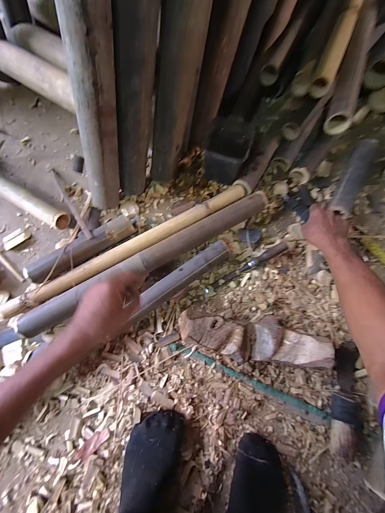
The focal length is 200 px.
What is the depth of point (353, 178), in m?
0.54
